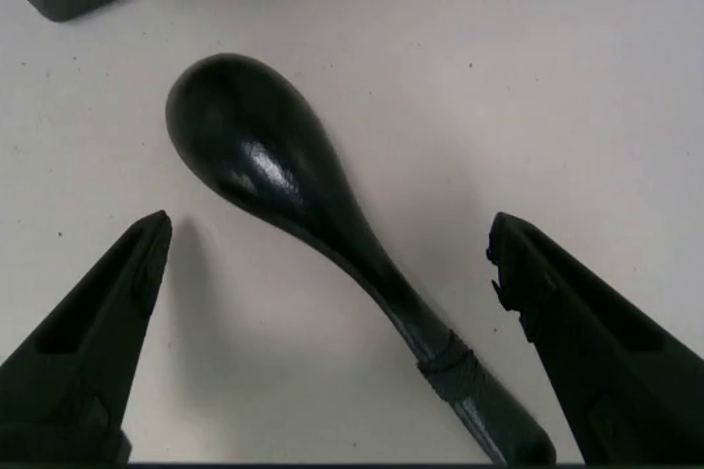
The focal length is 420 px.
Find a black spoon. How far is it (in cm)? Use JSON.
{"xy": [244, 126], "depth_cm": 11.4}
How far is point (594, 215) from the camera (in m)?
0.151
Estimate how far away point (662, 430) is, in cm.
6.3
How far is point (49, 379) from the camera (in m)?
0.068
